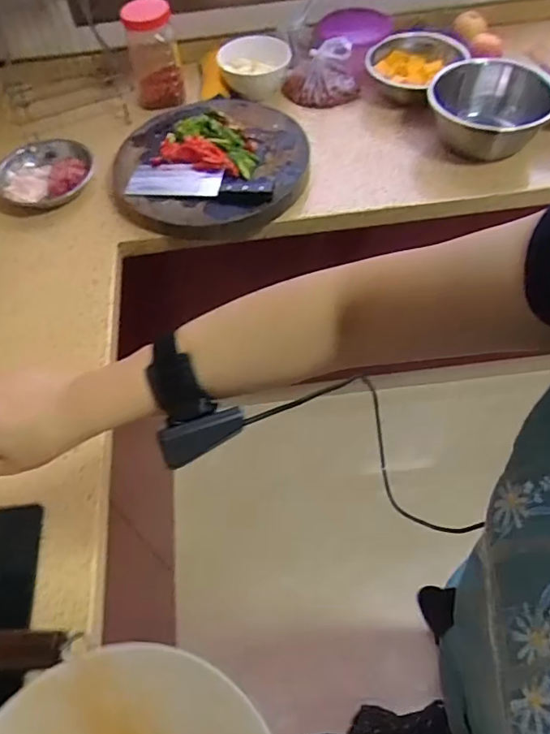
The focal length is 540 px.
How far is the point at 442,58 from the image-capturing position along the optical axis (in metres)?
1.213

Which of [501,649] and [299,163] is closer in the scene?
[501,649]

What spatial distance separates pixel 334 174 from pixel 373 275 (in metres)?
0.736

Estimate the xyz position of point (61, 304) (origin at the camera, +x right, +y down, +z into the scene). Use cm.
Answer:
(-36.8, -10.8, 92.3)

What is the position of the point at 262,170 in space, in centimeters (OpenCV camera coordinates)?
(-2.4, -37.1, 102.5)

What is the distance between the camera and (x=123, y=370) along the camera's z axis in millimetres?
411

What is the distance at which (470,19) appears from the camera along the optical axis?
1294 mm

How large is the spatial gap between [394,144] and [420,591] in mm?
1060

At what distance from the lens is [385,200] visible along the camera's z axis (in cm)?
102.5

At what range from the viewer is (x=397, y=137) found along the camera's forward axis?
3.770 feet

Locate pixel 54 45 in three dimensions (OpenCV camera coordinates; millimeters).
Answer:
(-516, -754, 1260)

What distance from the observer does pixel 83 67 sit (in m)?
1.295

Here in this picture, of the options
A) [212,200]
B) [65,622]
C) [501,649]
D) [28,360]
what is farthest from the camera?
[212,200]

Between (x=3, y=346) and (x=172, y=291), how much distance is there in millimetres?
369

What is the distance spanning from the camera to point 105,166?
1.073 m

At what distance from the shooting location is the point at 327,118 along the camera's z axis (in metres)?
1.210

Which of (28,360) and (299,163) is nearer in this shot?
(28,360)

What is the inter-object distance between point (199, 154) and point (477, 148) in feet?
1.729

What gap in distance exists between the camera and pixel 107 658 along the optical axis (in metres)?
0.316

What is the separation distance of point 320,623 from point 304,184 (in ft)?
3.318

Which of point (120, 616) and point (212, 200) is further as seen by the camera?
point (120, 616)

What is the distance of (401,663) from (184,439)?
115.3 cm

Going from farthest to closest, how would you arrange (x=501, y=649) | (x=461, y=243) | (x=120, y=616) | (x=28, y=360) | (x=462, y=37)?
(x=462, y=37)
(x=120, y=616)
(x=28, y=360)
(x=461, y=243)
(x=501, y=649)
